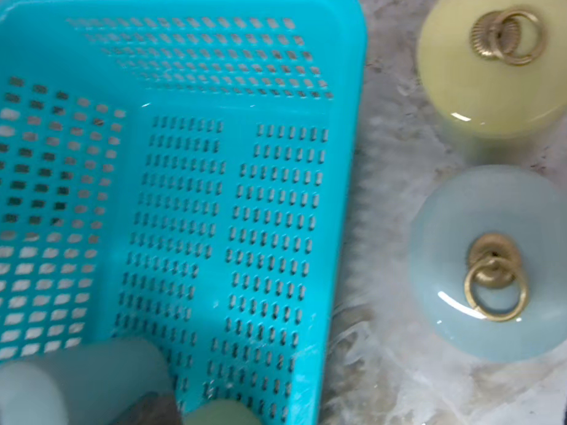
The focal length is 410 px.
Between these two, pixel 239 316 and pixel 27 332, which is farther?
pixel 27 332

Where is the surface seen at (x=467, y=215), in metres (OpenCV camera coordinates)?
(0.081, 0.002, 0.169)

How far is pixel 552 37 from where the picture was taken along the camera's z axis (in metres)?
0.154

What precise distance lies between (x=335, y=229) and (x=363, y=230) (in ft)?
0.355

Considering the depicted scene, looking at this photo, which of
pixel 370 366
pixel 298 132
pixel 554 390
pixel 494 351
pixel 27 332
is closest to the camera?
pixel 494 351

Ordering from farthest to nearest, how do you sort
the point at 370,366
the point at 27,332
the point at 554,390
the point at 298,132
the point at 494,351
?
the point at 27,332, the point at 298,132, the point at 370,366, the point at 554,390, the point at 494,351

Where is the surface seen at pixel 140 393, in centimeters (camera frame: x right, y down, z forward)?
(-8.9, 11.1, 31.3)

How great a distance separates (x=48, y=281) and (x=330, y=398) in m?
0.221

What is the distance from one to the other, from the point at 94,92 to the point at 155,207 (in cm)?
9.4

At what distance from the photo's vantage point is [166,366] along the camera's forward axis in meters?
0.341

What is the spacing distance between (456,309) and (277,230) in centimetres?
16.5

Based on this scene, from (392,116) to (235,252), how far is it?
0.149m

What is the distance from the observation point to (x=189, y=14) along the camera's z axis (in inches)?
9.79

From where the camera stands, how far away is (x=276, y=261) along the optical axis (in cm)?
31.1

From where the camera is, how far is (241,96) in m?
0.323

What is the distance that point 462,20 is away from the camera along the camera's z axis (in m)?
0.173

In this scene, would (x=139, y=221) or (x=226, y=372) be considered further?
(x=139, y=221)

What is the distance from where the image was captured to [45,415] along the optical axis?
269 millimetres

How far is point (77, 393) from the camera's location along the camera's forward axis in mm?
279

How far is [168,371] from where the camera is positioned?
1.136 feet

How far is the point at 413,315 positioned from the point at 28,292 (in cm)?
26.8

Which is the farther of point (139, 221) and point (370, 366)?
point (139, 221)

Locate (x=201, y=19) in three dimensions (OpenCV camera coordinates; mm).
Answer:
(-45, -106, 250)
